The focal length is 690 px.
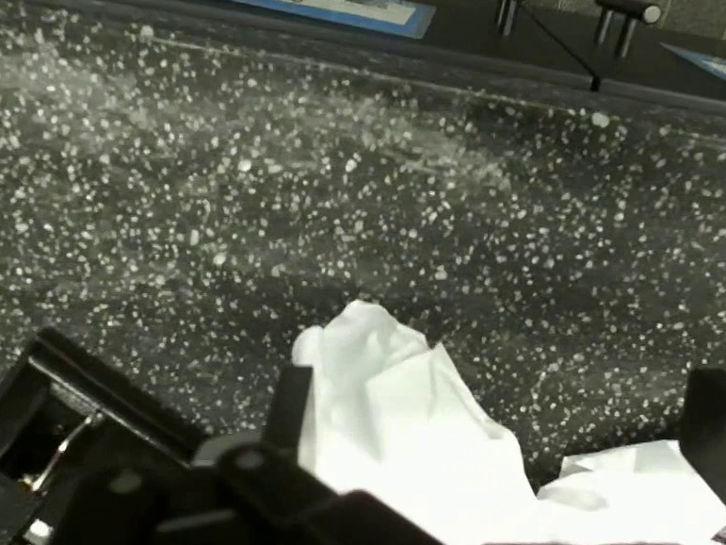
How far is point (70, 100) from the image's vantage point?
20.1cm

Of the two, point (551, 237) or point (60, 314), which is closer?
point (551, 237)

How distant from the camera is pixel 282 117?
19.5cm

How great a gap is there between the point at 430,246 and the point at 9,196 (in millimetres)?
131

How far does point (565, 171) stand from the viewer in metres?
0.19

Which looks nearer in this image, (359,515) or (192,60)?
(359,515)

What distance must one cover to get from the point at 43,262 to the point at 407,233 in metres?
0.12

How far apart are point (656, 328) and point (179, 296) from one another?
0.489 feet

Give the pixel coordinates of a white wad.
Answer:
(413, 431)

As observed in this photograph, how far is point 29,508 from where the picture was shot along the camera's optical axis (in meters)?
0.20

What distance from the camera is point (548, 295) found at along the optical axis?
20.7 cm

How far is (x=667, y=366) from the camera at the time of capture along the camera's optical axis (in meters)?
0.21

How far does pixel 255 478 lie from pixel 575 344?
0.13 m

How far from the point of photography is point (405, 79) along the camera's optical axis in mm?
187

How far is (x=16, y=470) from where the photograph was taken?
0.680 feet

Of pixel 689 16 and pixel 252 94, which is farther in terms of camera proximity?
pixel 689 16

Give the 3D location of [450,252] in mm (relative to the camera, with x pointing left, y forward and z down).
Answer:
(-26, 205, -6)

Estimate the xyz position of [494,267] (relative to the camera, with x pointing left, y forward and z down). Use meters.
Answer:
(-0.039, 0.205, -0.001)
